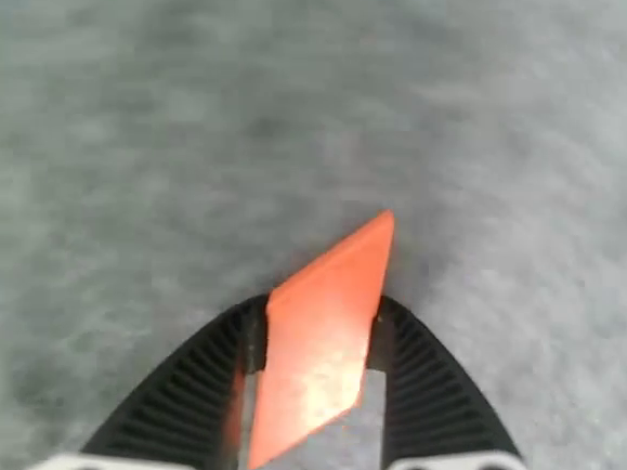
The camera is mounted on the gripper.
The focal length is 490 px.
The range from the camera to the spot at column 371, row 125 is 5.6 in.
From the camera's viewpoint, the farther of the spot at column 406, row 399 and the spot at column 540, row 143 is the spot at column 540, row 143.
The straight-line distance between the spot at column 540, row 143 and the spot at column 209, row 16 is 4.0 in.
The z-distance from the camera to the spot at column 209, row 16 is 5.3 in.
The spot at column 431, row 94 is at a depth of 5.5 in.
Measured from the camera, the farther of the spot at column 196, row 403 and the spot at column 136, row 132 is the spot at column 136, row 132.
